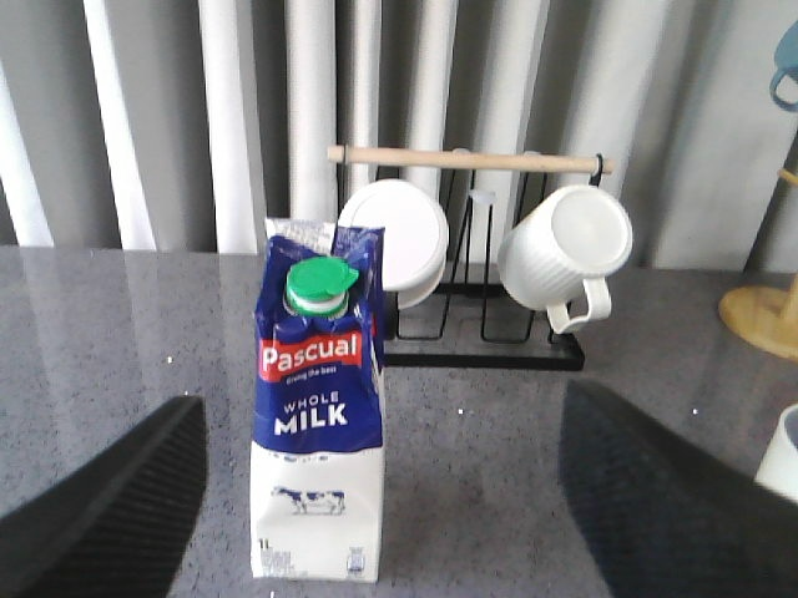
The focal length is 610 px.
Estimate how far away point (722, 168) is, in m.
0.694
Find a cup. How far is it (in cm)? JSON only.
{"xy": [564, 249], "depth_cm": 46.0}
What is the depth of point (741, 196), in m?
0.703
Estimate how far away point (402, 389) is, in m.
0.519
